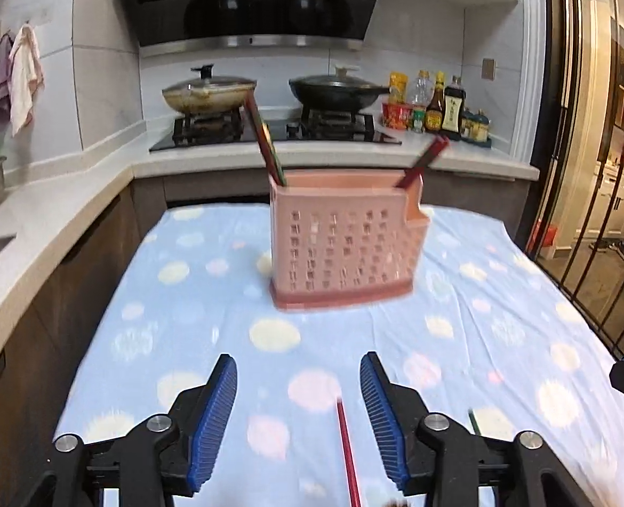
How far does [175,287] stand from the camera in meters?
0.40

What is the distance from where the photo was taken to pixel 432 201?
0.97 meters

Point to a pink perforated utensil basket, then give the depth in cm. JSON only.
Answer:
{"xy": [341, 243], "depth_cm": 34.5}

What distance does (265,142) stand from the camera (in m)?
0.33

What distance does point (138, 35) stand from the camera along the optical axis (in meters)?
0.92

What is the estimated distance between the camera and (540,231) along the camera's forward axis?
104.4cm

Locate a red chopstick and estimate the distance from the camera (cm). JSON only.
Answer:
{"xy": [354, 493], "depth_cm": 19.6}

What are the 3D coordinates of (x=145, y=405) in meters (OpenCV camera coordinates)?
(-0.150, 0.136, 0.247)

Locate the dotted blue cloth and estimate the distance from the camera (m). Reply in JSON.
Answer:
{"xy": [200, 312], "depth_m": 0.362}

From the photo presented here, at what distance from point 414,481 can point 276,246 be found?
0.30 meters

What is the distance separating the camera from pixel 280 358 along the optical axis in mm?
314

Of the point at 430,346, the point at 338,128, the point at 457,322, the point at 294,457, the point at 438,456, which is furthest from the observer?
the point at 338,128

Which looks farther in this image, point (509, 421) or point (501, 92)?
point (501, 92)

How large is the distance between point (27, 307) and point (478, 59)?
171.6 centimetres

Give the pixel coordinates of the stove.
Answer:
(274, 134)

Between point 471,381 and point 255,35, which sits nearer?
point 471,381

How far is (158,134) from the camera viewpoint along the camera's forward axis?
3.579ft

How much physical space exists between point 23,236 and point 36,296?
140 millimetres

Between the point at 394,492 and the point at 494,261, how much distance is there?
1.425ft

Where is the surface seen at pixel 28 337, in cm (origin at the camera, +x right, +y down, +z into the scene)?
(-39.0, 10.9, 31.6)

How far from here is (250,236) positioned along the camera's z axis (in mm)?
520
